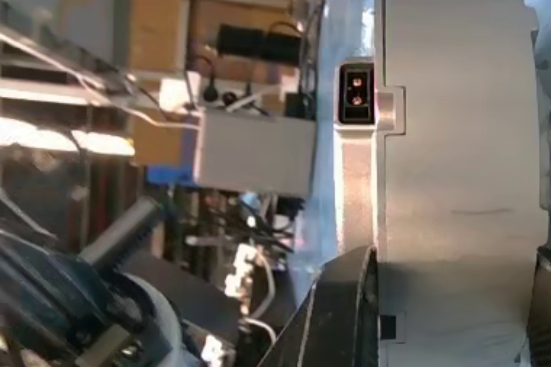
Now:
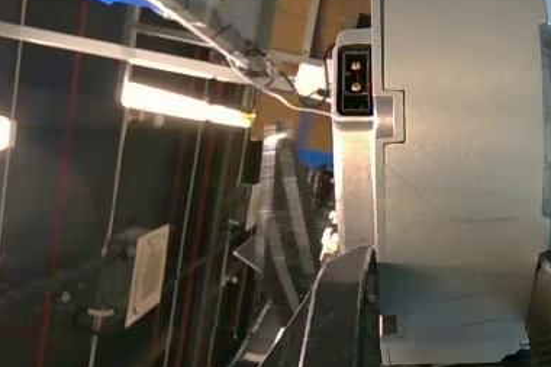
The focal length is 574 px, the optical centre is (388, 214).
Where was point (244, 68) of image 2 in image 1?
[99, 88]
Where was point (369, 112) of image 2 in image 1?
on the gripper
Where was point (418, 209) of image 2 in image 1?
moved
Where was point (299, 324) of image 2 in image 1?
on the gripper
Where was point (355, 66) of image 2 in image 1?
on the gripper
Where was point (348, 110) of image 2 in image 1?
on the gripper
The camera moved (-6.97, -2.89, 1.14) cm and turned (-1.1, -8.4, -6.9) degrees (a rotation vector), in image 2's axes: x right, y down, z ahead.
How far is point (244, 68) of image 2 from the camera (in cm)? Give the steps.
Match in image 1: (99, 88)
Lens distortion: small
Without the rotation = (99, 88) rotated by (1.1, 8.4, 6.9) degrees = (213, 57)
Disparity in x = 213 - 244 = -31 px
Pixels from centre = 213 - 388 = -175 px
Depth = (focal length * move right - pixels from centre * move ahead) / disparity = (574 * (-6.97) - (-175) * 1.14) / (-31) = (-4000.78 - (-199.5)) / (-31) = -3801.28 / (-31) = 122.6 cm
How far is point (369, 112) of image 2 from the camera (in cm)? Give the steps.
Match in image 1: it moves with the camera, so can't triangulate
Depth by eye ≈ 10.5 cm
